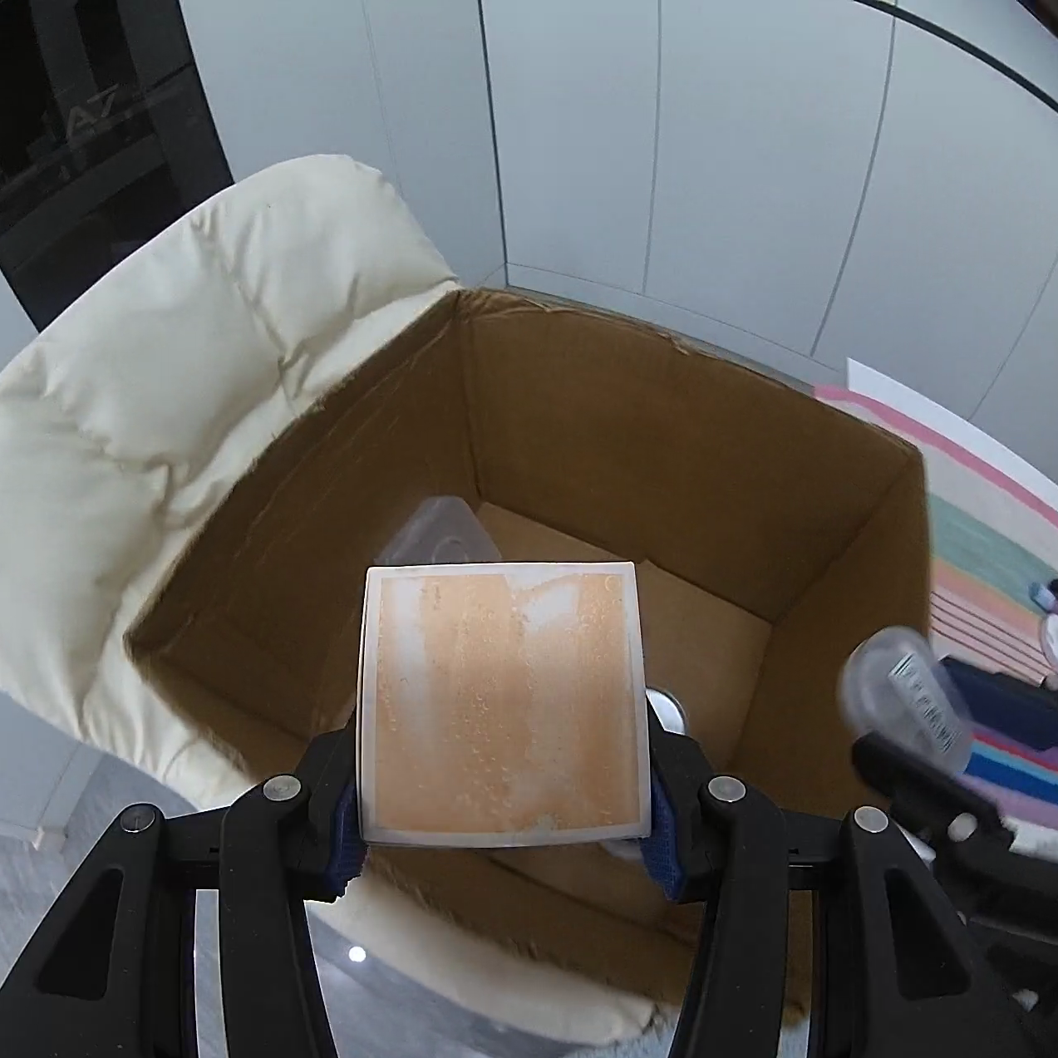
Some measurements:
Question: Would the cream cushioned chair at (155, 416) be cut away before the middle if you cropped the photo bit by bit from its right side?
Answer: no

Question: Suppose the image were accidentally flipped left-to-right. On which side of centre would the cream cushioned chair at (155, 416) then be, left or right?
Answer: right

